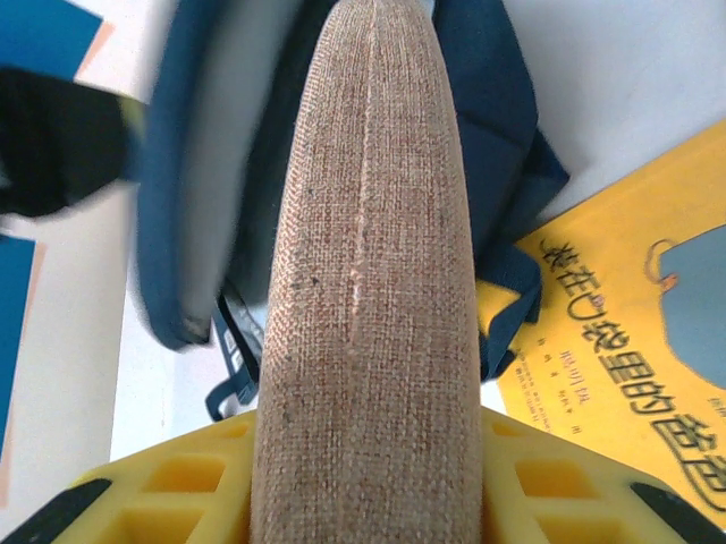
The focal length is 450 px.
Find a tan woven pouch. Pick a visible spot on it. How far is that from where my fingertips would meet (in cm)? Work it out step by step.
Where the fingertips would meet: at (367, 431), depth ≈ 9.4 cm
Tan woven pouch: at (369, 227), depth ≈ 6.4 cm
Forward = object depth - fingertip depth = 6.4 - 9.4 = -3.0 cm
Right of the fingertips ≈ 0.0 cm
Down from the fingertips ≈ -4.0 cm
Straight-line distance = √(forward² + right² + down²) = √((-3.0)² + 0.0² + (-4.0)²) = 5.0 cm
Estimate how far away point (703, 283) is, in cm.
17.7
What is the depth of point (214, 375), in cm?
48.4
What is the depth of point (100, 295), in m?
0.79
